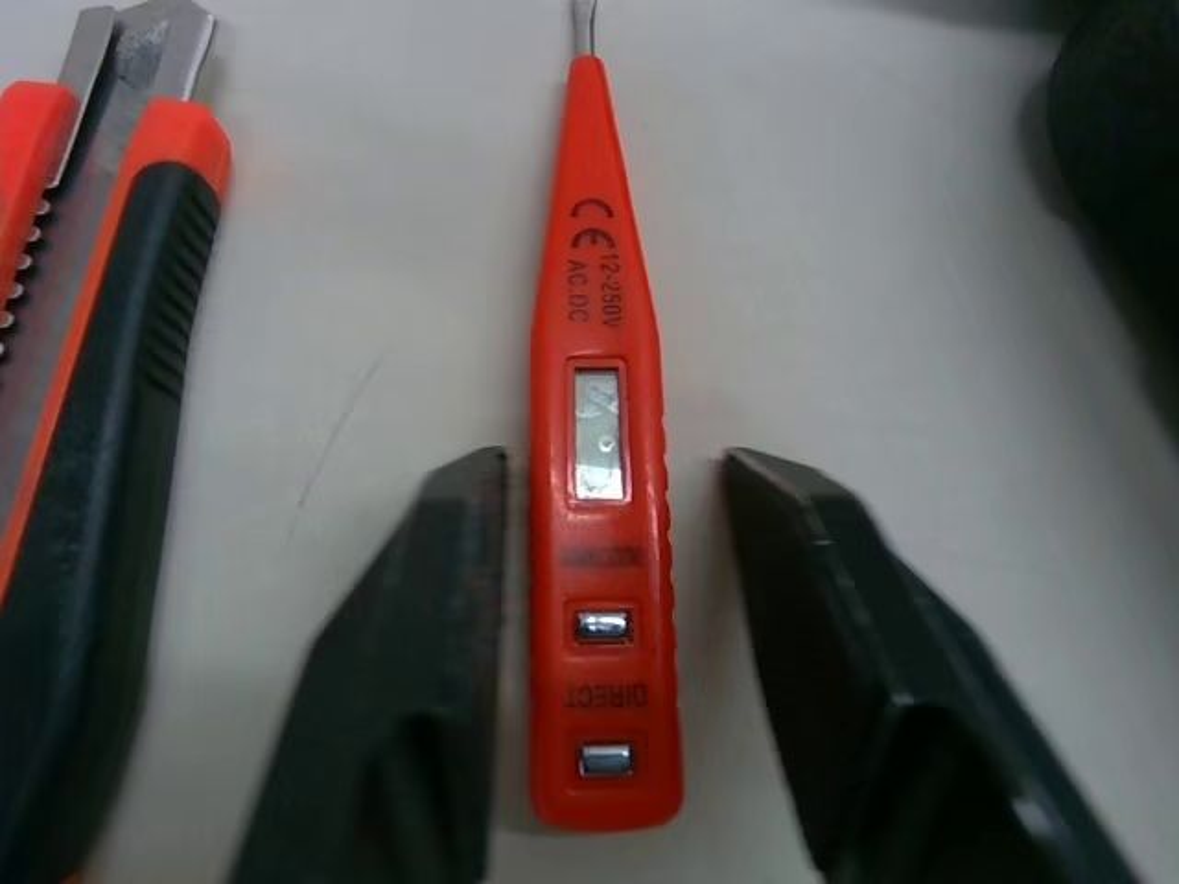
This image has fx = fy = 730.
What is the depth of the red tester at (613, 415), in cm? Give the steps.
Actual size ≈ 1.8 cm
Edge pixels: (528, 420), (663, 413)
Size in the image = √((663 − 528)² + (420 − 413)²) = 135 px
Depth = focal length × actual size ÷ size in the image = 730 × 1.8 ÷ 135 = 9.7 cm
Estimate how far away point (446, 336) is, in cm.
10.9
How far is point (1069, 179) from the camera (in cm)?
12.5
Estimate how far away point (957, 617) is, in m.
0.064
